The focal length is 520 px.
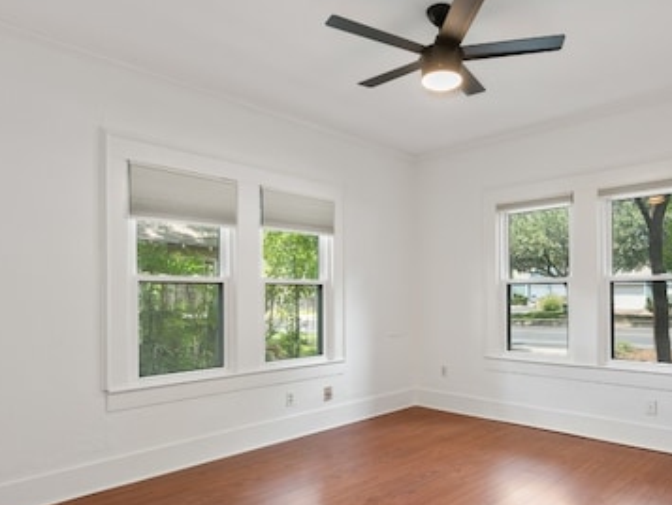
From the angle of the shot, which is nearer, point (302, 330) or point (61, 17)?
point (61, 17)

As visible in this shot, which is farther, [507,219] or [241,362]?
[507,219]

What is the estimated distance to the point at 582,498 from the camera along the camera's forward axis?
9.15 ft

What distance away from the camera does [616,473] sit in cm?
313

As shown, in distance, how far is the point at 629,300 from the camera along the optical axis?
3921 millimetres

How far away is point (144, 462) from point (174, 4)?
2.77 meters

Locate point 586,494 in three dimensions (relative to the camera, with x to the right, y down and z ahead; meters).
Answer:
(1.51, 1.46, 2.84)

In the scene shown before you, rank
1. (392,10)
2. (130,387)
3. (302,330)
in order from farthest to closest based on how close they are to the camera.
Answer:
1. (302,330)
2. (130,387)
3. (392,10)

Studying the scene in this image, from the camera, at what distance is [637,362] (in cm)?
383

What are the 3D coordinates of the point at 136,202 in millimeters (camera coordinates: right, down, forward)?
(-1284, -311, 3697)

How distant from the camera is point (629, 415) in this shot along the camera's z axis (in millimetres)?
3737

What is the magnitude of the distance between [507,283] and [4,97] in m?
3.96

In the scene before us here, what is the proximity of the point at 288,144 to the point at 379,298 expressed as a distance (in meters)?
1.70

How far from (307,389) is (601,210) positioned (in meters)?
2.91

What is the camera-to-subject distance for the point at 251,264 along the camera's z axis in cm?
422

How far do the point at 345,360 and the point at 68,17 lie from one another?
3175mm

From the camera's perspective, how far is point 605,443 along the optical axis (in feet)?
12.4

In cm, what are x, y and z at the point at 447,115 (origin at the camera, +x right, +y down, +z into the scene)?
(96, -114, 439)

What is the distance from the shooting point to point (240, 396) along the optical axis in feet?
13.3

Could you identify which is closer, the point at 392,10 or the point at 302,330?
the point at 392,10

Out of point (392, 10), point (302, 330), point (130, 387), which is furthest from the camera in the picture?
point (302, 330)

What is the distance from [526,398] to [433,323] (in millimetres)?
1270

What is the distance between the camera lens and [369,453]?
12.5 feet
